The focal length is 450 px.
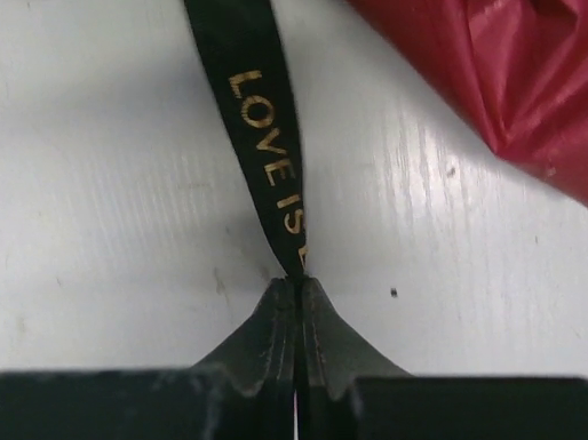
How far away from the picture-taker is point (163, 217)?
6.00 inches

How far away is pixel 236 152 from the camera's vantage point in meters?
0.143

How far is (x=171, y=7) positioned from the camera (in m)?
0.142

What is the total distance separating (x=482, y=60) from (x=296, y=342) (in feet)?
0.263

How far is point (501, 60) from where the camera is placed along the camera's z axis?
0.108m

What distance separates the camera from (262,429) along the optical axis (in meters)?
0.048

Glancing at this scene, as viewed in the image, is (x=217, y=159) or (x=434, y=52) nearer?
(x=434, y=52)

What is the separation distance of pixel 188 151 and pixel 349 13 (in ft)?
0.218

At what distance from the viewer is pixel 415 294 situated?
149 millimetres

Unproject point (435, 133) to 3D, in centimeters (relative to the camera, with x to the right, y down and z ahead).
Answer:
(4.4, -2.7, 14.0)

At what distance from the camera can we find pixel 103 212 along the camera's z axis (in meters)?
0.154

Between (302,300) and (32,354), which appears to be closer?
(302,300)

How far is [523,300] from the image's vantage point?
5.74 inches

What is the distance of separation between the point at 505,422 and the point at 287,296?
0.093 metres

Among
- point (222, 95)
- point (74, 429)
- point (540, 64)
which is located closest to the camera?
point (74, 429)

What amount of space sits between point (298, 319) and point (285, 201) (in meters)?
0.048

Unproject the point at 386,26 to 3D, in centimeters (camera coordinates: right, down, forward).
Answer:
(2.4, -5.0, 11.7)

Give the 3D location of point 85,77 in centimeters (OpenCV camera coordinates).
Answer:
(-6.8, -4.7, 14.7)

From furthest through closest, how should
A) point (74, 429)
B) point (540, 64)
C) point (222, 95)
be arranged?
point (222, 95) > point (540, 64) > point (74, 429)

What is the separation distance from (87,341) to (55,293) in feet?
0.068

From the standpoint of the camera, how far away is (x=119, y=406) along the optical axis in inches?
1.27

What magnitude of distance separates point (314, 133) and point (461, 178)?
4.9 cm

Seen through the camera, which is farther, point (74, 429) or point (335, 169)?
point (335, 169)
